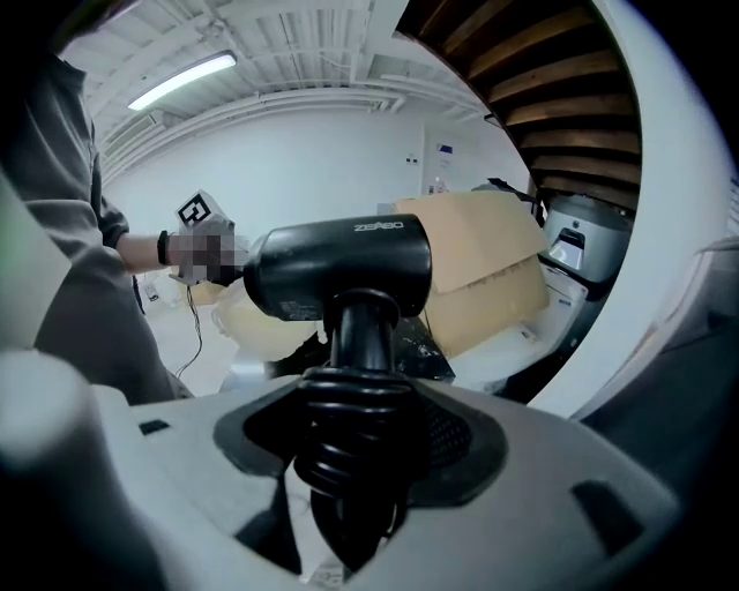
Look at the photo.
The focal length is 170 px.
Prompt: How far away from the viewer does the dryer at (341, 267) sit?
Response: 11 centimetres

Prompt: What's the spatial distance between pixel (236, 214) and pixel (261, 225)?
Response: 47 centimetres

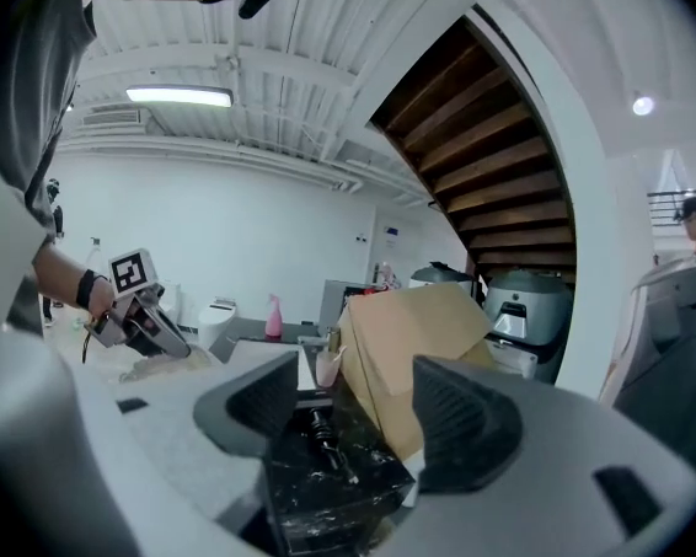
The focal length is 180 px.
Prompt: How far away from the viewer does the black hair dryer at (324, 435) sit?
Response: 33 centimetres

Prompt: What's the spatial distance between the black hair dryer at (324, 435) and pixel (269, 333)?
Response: 66 centimetres

